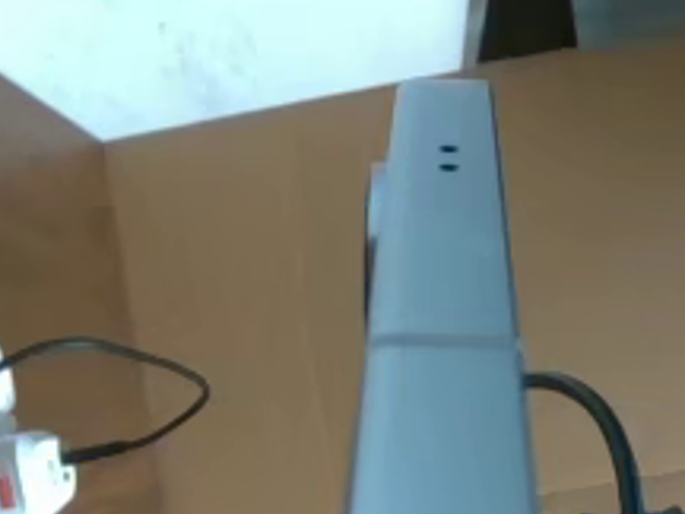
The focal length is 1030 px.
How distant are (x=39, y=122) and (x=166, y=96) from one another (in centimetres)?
11.5

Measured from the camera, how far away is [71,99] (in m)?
0.905

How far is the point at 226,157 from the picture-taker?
1029mm

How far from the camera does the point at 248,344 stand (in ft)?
3.320

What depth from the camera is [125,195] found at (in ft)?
3.392

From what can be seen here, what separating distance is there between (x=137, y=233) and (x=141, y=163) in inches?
2.67

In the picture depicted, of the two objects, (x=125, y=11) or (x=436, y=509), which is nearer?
(x=436, y=509)

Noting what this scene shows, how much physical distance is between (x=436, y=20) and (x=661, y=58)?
243mm

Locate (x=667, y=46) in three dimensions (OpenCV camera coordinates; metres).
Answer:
(0.305, -0.196, 0.971)

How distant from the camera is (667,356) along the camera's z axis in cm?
94.4

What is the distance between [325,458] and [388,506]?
944mm

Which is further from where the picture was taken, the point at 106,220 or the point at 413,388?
the point at 106,220

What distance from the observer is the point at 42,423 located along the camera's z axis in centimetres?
74.0

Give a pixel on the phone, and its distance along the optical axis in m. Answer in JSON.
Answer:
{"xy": [442, 404], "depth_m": 0.080}

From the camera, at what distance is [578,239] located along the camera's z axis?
3.157 ft

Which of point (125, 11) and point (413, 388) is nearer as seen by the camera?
point (413, 388)

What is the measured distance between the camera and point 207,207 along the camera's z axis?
1.026m

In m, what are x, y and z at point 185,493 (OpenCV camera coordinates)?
(-0.154, 0.234, 1.010)
